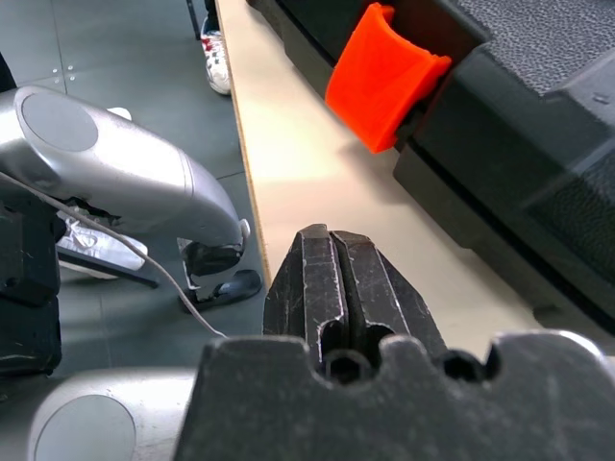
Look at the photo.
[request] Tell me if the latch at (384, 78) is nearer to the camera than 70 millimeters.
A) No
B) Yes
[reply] A
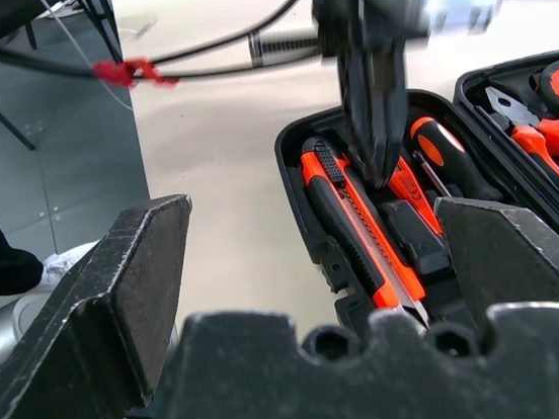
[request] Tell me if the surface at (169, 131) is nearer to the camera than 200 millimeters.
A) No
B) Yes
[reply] A
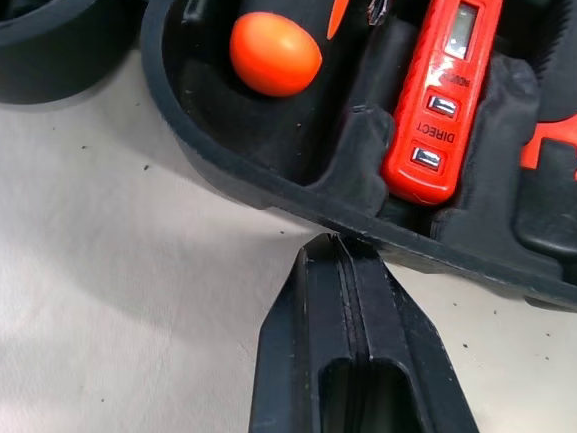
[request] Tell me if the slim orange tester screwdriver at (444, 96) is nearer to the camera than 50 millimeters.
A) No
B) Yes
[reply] A
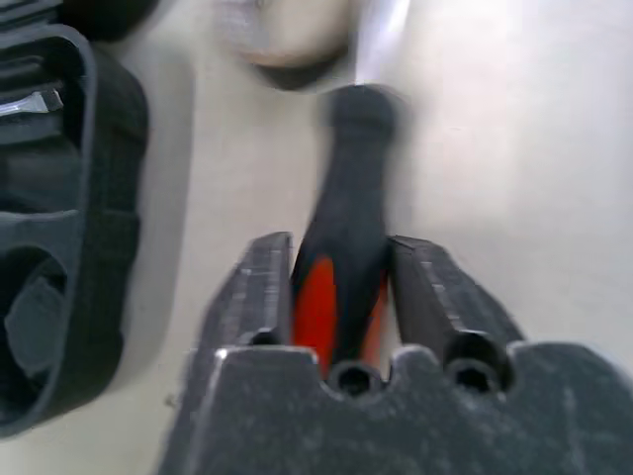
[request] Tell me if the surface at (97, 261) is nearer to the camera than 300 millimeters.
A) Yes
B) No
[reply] A
